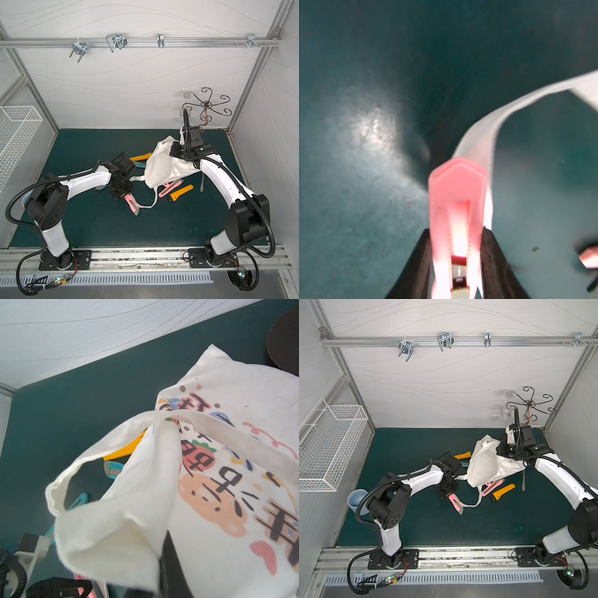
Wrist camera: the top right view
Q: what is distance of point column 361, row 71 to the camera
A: Somewhere near 76 millimeters.
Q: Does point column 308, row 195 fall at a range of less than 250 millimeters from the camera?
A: yes
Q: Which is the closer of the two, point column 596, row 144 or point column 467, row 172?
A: It's point column 467, row 172.
